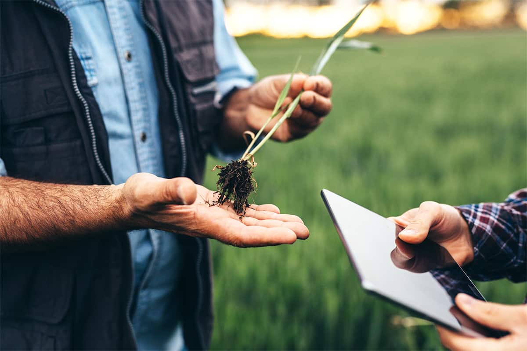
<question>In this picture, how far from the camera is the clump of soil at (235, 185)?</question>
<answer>0.689m</answer>
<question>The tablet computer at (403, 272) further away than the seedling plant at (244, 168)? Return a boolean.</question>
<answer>false</answer>
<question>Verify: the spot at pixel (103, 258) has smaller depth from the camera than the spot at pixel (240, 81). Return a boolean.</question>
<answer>true</answer>
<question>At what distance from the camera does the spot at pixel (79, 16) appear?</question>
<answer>0.682m</answer>
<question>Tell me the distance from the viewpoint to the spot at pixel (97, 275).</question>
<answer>0.690m</answer>
